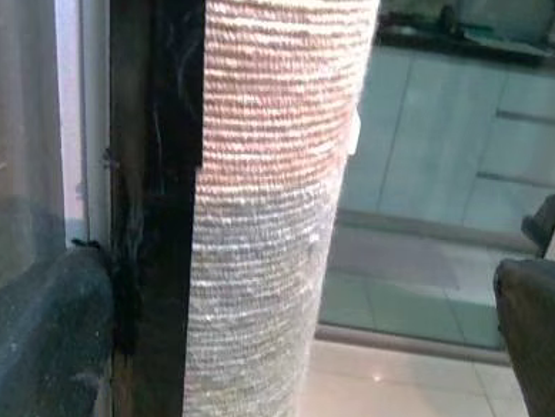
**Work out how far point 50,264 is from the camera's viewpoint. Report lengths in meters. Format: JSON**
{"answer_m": 0.08}

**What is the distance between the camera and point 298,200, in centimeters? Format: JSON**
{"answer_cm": 10}

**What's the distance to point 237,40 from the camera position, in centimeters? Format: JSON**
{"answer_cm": 8}

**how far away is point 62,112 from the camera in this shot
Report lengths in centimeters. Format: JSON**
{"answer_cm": 8}

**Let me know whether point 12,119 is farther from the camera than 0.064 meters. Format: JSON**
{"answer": true}

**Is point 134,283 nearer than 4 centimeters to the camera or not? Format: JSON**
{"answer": false}

